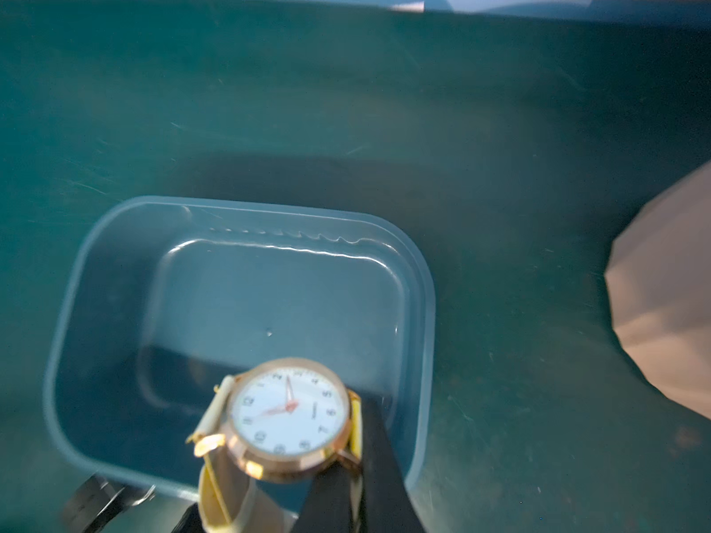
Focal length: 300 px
**Which one is more in the foreground, the spot at pixel x=35, y=24 or the spot at pixel x=533, y=439?
(1) the spot at pixel x=533, y=439
(2) the spot at pixel x=35, y=24**
1

**What is the depth value of the spot at pixel x=192, y=181?
(1) 171 millimetres
(2) 273 millimetres**
2

**For this image, determine the depth of the spot at pixel x=261, y=39.
(1) 287 millimetres
(2) 527 millimetres
(3) 968 millimetres
(4) 1776 millimetres**
1

**Say the depth of the spot at pixel x=137, y=476.
(1) 87 millimetres
(2) 123 millimetres
(3) 174 millimetres**
3

**I'd like to know the distance between the spot at pixel x=533, y=439 and the spot at pixel x=380, y=475.
(1) 421 millimetres
(2) 95 millimetres
(3) 887 millimetres
(4) 200 millimetres**
4

**Say how far the spot at pixel x=261, y=39 is from the spot at pixel x=192, y=181.
(1) 92 millimetres
(2) 150 millimetres**
2

**Please determine how far apart the spot at pixel x=653, y=160 and the spot at pixel x=35, y=24 are.
(1) 151 millimetres
(2) 634 millimetres
(3) 309 millimetres
(4) 1301 millimetres**
2

**How much farther from the viewer is the spot at pixel x=653, y=160 than the spot at pixel x=380, y=475?
(1) 36 millimetres
(2) 77 millimetres
(3) 345 millimetres
(4) 163 millimetres**
4

